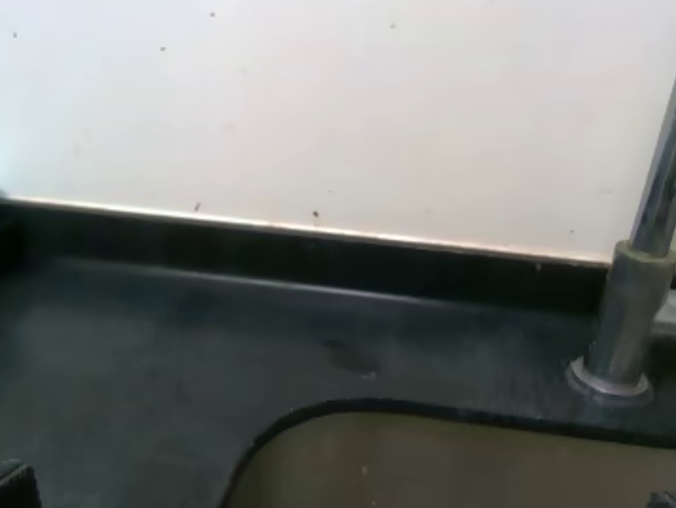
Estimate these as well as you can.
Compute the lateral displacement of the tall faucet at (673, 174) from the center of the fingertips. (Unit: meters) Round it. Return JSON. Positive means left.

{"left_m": -0.17}

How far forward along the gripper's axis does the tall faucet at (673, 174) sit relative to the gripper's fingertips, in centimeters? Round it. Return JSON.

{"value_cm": 27}

